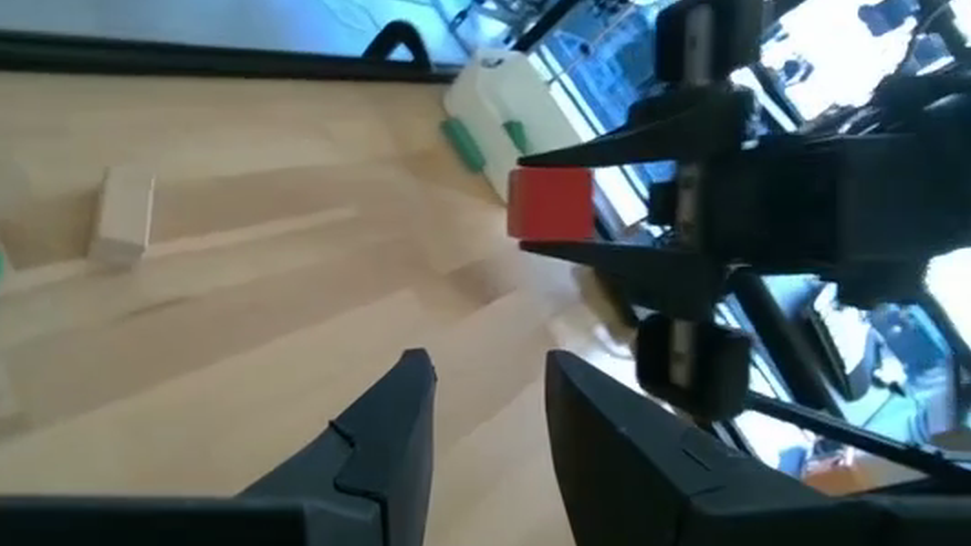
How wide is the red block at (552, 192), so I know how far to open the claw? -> Approximately 1.3 inches.
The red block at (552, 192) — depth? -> Approximately 9.5 inches.
